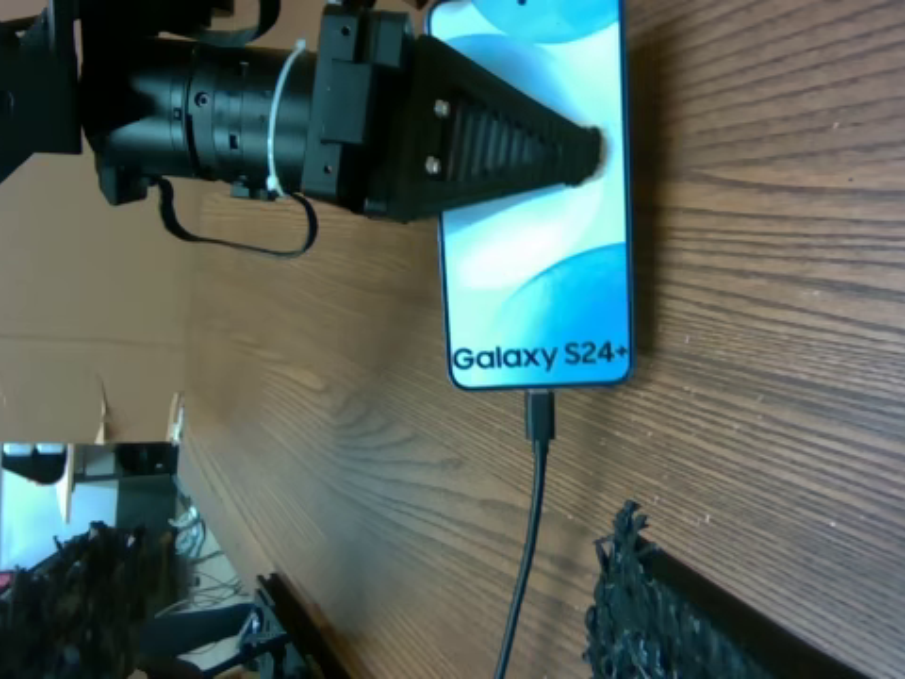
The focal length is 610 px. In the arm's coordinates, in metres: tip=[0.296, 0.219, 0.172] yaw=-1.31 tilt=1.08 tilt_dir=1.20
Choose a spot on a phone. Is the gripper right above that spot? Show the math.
Phone: at (534, 246)
Going straight down, the gripper lands at: (860, 485)
Error right in the image ≈ -0.080 m
Error up in the image ≈ 0.088 m
Image right, in the arm's axes = (cos(yaw), sin(yaw)) = (cos(-1.31), sin(-1.31)) = (0.258, -0.966)
Image up, in the arm's axes = (-sin(yaw), cos(yaw)) = (0.966, 0.258)
Move = error right × image right + error up × image up = -0.080 × (0.258, -0.966) + 0.088 × (0.966, 0.258) = (0.064, 0.100) m
New position = tip + move = (0.296, 0.219) + (0.064, 0.100) = (0.360, 0.319) m
Length of the move = √(0.064² + 0.100²) = 0.119 m
Lined up (within 0.02 m)? 0.119 ≥ 0.02, so no
